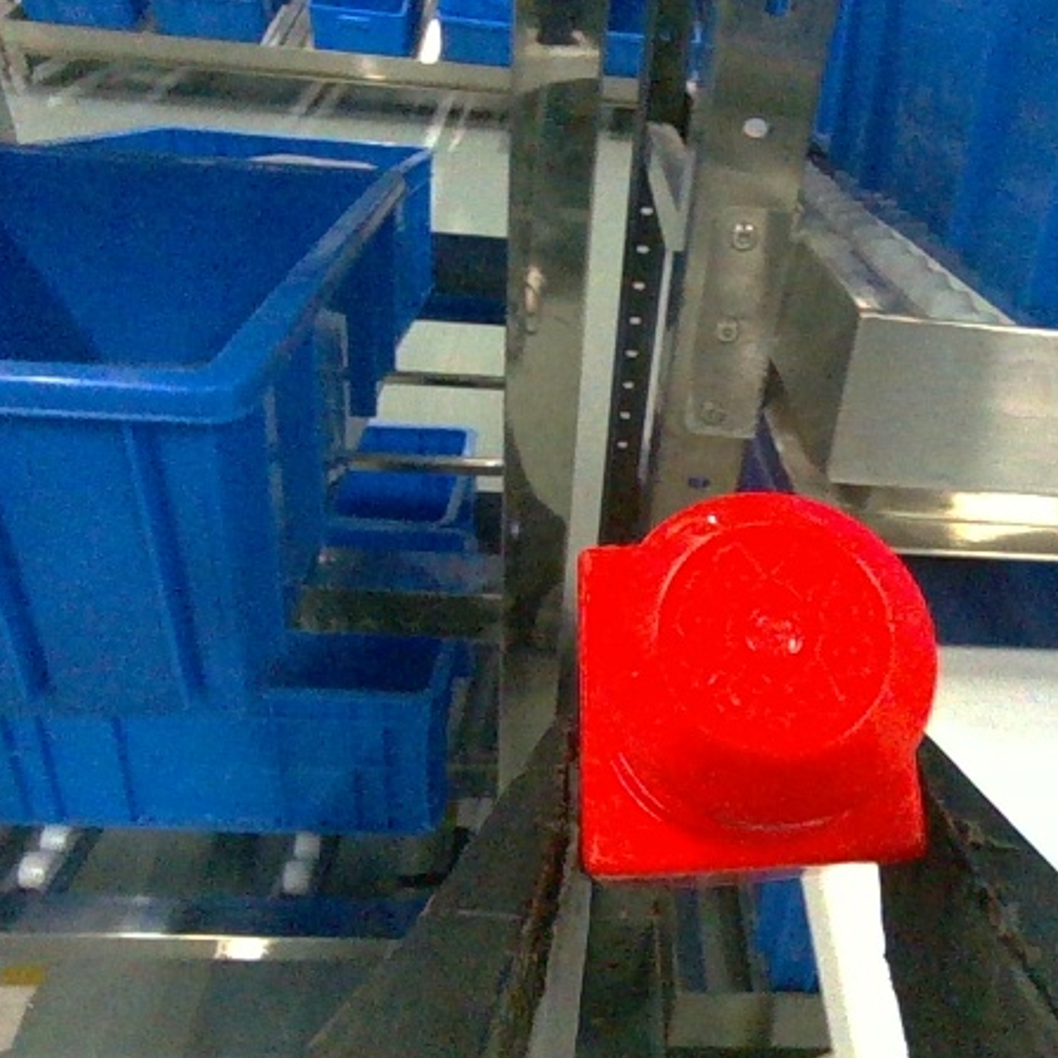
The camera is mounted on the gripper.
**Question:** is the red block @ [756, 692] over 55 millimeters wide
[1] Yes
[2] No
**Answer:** 2

